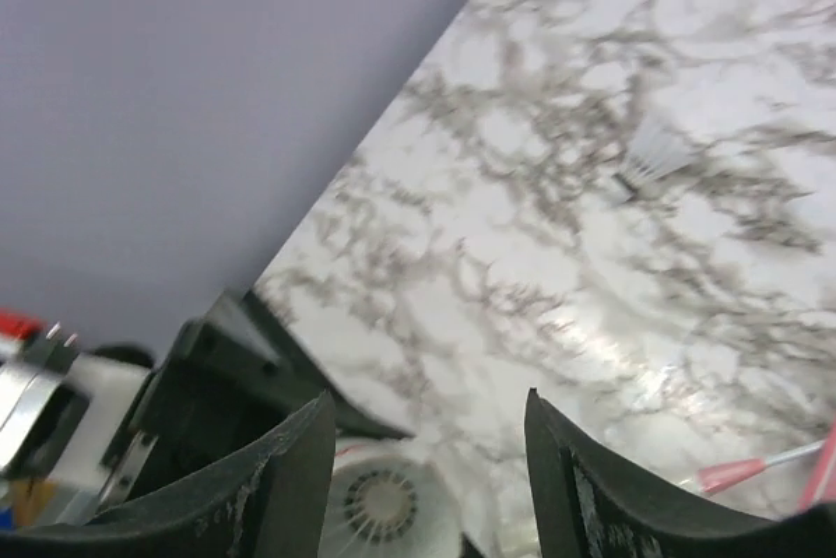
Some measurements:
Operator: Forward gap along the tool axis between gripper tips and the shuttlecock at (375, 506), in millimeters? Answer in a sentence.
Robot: Looking down the gripper's axis, the fingertips are behind the shuttlecock at (375, 506) by 10 millimeters.
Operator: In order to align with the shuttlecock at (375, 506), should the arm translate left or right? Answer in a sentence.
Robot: With the gripper as reference, the shuttlecock at (375, 506) sits to the left.
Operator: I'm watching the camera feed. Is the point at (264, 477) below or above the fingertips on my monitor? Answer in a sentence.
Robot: In the photo, the point at (264, 477) is below the fingertips.
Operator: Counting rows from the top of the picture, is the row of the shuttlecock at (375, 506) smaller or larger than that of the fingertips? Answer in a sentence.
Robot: The row number is larger for the shuttlecock at (375, 506).
